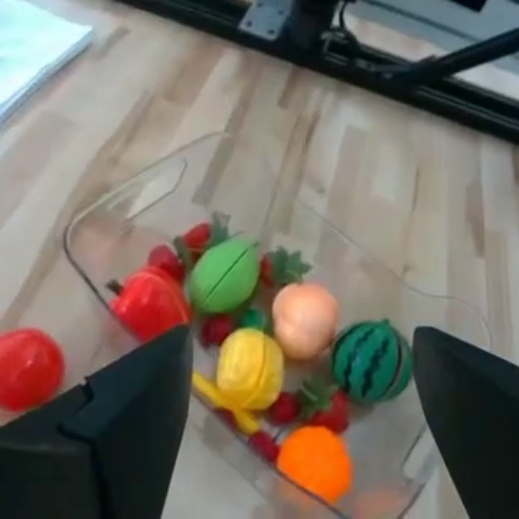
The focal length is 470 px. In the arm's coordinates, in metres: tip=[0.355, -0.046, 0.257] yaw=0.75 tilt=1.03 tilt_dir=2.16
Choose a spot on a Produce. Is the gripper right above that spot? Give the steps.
Produce: pixel (273, 361)
Spot straight below the gripper: below the picture
Gap right in the picture ≈ 0.050 m
Gap up in the picture ≈ 0.098 m
Picture right, in the arm's axes = (cos(yaw), sin(yaw)) = (cos(0.75), sin(0.75)) = (0.732, 0.682)
Picture up, in the arm's axes = (-sin(yaw), cos(yaw)) = (-0.682, 0.732)
Move = gap right × picture right + gap up × picture up = 0.050 × (0.732, 0.682) + 0.098 × (-0.682, 0.732) = (-0.030, 0.106) m
Goal = tip + move = (0.355, -0.046) + (-0.030, 0.106) = (0.325, 0.060) m
Length of the move = √((-0.030)² + 0.106²) = 0.110 m
Lined up (within 0.02 m)? 0.110 ≥ 0.02, so no
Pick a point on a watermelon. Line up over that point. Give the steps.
Watermelon: pixel (371, 361)
Spot straight below the gripper: below the picture
Gap right in the picture ≈ 0.118 m
Gap up in the picture ≈ 0.098 m
Picture right, in the arm's axes = (cos(yaw), sin(yaw)) = (cos(0.75), sin(0.75)) = (0.732, 0.682)
Picture up, in the arm's axes = (-sin(yaw), cos(yaw)) = (-0.682, 0.732)
Move = gap right × picture right + gap up × picture up = 0.118 × (0.732, 0.682) + 0.098 × (-0.682, 0.732) = (0.020, 0.152) m
Goal = tip + move = (0.355, -0.046) + (0.020, 0.152) = (0.375, 0.106) m
Length of the move = √(0.020² + 0.152²) = 0.153 m
Lined up already (within 0.02 m)? 0.153 ≥ 0.02, so no
